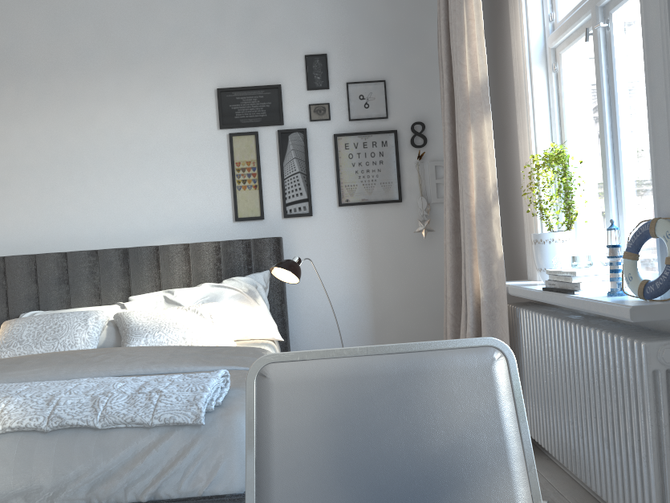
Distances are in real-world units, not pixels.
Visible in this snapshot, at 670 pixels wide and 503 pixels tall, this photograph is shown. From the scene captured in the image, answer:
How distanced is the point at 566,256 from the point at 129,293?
7.64 feet

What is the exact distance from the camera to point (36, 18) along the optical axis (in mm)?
4048

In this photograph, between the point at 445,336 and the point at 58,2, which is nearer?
the point at 445,336

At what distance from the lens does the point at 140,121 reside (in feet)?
13.3

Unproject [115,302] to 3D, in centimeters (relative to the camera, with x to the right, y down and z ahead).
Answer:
(-120, 28, 389)

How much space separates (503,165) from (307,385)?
279 cm

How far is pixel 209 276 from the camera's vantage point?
3908mm

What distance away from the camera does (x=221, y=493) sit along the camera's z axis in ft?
6.25

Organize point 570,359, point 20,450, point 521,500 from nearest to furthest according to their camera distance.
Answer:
point 521,500
point 20,450
point 570,359

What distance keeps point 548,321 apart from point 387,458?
1741 millimetres

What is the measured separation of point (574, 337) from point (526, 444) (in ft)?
4.62

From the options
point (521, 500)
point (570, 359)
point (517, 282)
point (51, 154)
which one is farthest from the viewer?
point (51, 154)

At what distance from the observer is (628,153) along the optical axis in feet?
8.14

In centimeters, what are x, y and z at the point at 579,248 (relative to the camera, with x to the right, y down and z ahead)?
(86, -1, 251)

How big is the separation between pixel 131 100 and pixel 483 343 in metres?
3.41

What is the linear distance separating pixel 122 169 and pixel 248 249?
2.87ft

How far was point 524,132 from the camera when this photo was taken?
3194 mm

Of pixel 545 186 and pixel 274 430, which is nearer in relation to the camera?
pixel 274 430

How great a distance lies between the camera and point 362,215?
4.09 m

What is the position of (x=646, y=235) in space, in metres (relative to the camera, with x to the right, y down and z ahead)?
(0.87, -0.04, 1.98)

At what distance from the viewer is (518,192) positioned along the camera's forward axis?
342 centimetres

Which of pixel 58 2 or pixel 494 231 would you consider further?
pixel 58 2

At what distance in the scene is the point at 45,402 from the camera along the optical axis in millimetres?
1978
